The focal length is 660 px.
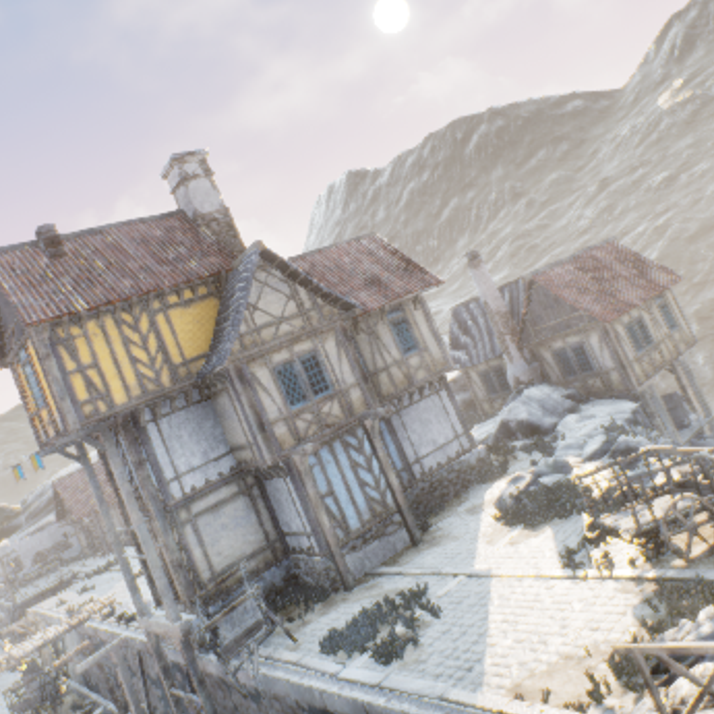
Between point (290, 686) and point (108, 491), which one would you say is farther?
point (108, 491)

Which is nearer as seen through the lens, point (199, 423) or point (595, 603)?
point (595, 603)

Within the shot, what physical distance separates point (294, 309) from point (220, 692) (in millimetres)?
10806

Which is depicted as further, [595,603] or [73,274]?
[73,274]

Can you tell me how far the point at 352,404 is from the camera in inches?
808

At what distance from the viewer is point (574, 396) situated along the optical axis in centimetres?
2844

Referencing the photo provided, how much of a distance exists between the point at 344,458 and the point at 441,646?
7343 millimetres

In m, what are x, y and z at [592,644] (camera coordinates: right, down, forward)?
(3.81, 4.63, 11.60)

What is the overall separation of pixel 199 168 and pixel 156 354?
771 centimetres

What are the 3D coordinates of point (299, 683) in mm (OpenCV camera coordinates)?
(-1267, 6726, 14498)

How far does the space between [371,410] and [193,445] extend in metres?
5.42

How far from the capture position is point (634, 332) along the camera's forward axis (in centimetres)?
2916

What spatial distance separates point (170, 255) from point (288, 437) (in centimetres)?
709

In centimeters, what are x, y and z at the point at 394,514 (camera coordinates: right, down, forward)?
(105, 466, 2071)

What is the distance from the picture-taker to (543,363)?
30.9 m

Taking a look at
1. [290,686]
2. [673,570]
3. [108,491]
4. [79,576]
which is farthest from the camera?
[108,491]

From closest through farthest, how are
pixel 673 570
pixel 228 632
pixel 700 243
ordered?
pixel 673 570 → pixel 228 632 → pixel 700 243

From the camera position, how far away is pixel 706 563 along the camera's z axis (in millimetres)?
12595

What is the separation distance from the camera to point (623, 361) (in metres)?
28.2

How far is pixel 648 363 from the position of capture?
2911cm

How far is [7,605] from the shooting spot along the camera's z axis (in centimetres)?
4281

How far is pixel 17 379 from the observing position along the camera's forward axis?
20113 millimetres

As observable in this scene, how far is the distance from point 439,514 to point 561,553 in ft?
23.4
